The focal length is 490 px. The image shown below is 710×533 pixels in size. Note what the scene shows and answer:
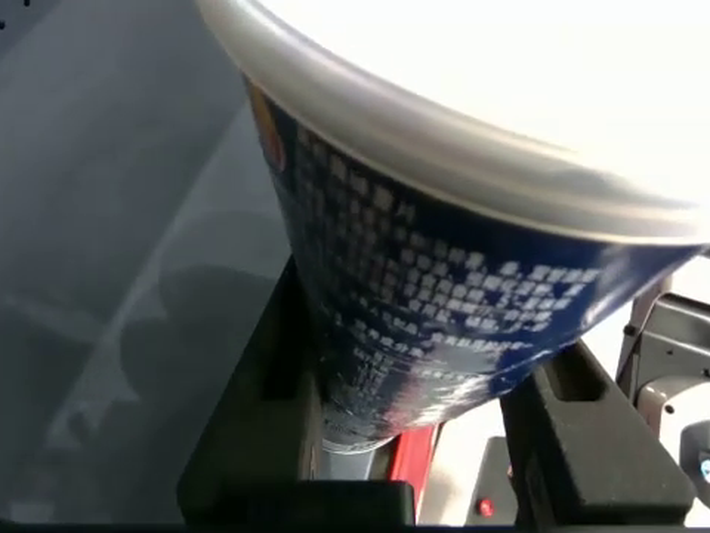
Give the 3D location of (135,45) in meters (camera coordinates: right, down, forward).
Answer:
(-0.140, -0.141, 0.315)

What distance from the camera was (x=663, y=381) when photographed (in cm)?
38.3

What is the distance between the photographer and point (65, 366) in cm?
21.1

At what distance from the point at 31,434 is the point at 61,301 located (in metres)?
0.059

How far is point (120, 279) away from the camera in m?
0.233

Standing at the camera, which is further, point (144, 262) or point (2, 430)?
point (144, 262)

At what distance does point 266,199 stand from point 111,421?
0.423ft

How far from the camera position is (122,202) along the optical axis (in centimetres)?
25.5

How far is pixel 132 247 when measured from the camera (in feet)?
0.795

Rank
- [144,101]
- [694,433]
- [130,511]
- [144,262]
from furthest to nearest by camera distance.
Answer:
[694,433] → [144,101] → [144,262] → [130,511]

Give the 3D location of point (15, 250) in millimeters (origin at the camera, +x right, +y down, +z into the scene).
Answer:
(-163, -7, 236)

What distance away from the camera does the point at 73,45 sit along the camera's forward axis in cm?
31.1

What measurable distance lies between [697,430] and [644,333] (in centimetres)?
8.3

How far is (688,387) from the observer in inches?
14.66

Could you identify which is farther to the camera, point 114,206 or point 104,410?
point 114,206

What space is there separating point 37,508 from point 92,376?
0.169ft

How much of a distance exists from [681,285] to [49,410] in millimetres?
454

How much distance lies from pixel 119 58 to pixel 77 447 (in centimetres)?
23.4

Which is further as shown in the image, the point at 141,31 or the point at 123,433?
the point at 141,31

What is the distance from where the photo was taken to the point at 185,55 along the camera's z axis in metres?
0.314

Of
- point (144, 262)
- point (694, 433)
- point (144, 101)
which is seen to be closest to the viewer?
point (144, 262)

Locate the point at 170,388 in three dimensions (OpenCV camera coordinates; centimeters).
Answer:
(-8.0, 5.3, 21.1)

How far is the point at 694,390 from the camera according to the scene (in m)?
0.370
